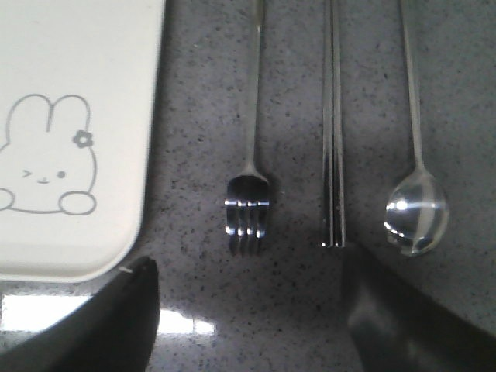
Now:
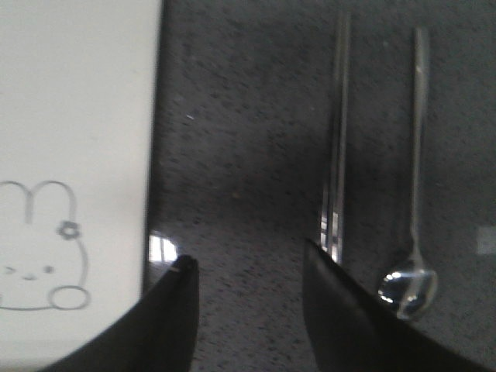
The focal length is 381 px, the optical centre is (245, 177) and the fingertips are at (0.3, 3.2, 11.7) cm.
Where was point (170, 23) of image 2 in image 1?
out of view
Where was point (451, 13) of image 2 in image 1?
out of view
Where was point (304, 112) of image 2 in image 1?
[300, 43]
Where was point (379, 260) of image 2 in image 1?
[384, 184]
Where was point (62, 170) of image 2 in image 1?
[81, 84]
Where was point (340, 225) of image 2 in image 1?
[339, 143]
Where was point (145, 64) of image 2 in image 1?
[158, 1]
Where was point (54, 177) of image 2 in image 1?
[74, 91]
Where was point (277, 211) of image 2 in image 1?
[278, 131]
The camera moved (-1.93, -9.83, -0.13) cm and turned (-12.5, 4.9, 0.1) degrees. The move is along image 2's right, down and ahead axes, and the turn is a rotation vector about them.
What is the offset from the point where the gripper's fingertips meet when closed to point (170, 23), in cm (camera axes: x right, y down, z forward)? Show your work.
Same point in image 1: out of view, so can't triangulate
Estimated depth: about 21.2 cm
Right of the camera = (x - centre x) * depth / focal length = (170 - 245) * 21.2 / 381 = -4.2 cm
Down from the camera = (y - centre y) * depth / focal length = (23 - 177) * 21.2 / 381 = -8.6 cm
From the fingertips = (right, down, depth) - fingertips = (-4.2, -8.6, 21.2) - (0.3, 3.2, 11.7) = (-4.5, -11.8, 9.5) cm
Would closing now pinch that exact spot? no
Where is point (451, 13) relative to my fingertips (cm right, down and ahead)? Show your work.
Same point in image 1: out of view, so can't triangulate
Estimated depth: about 23.2 cm
Right of the camera: about 12.4 cm
Down from the camera: about -9.9 cm
From the fingertips = (right, down, depth) - fingertips = (12.4, -9.9, 23.2) - (0.3, 3.2, 11.7) = (12.1, -13.1, 11.5) cm
Would closing now pinch that exact spot? no
